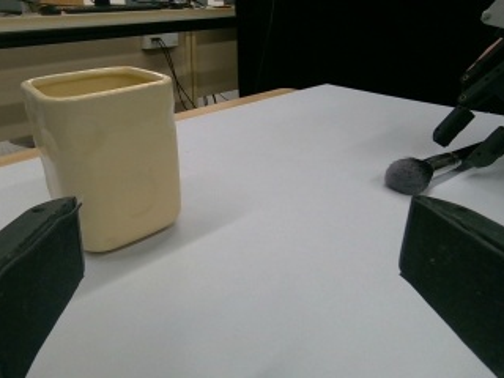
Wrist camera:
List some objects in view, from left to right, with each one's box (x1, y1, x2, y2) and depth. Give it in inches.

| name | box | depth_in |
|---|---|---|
| yellow ceramic cup | [22, 66, 181, 252] | 7.8 |
| white power outlet | [142, 33, 178, 49] | 60.1 |
| black makeup brush | [384, 143, 480, 195] | 11.4 |

